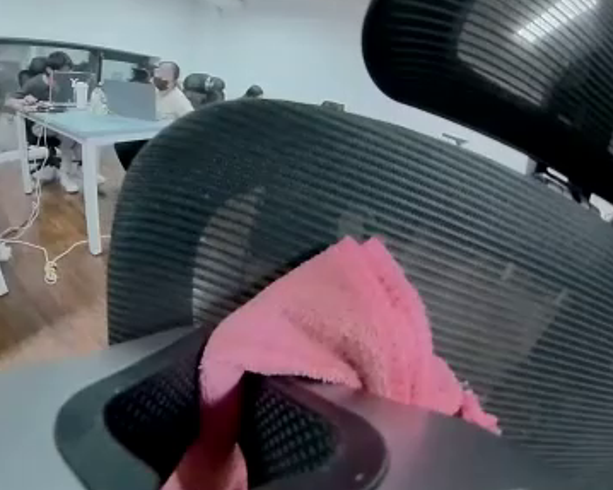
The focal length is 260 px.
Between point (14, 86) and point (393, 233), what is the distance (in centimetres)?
358.3

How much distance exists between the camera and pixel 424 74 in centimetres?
10.6

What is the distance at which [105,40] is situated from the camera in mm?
1867

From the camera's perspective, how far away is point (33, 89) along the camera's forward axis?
39.16 inches

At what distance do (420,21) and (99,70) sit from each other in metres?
3.967

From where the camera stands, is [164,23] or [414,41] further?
[164,23]

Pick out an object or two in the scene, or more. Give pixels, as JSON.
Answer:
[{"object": "pink cloth", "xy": [338, 325]}]

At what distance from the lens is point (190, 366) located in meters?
0.081

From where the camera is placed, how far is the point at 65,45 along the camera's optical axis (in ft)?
4.857

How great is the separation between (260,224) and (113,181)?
2538 mm

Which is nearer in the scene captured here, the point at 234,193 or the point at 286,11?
the point at 234,193

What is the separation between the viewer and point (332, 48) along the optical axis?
291.8 cm

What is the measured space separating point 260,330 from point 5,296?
1.498m

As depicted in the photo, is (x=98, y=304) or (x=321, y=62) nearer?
(x=98, y=304)

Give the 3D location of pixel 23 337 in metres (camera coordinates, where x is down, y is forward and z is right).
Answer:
(0.453, 0.636, -1.113)

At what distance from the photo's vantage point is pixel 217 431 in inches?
3.68

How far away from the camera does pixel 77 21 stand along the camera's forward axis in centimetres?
142.3

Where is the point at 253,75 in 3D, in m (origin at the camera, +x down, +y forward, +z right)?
(-2.487, 3.248, -0.662)
